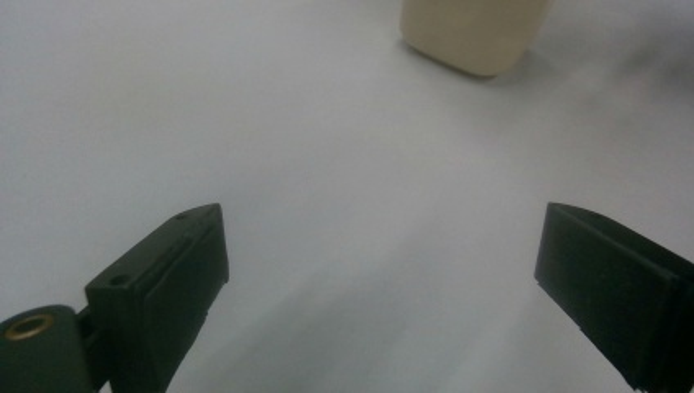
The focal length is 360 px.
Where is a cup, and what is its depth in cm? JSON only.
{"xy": [477, 33], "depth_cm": 20.4}
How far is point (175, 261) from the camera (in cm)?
6.6
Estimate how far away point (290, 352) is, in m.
0.125
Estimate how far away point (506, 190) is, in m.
0.176
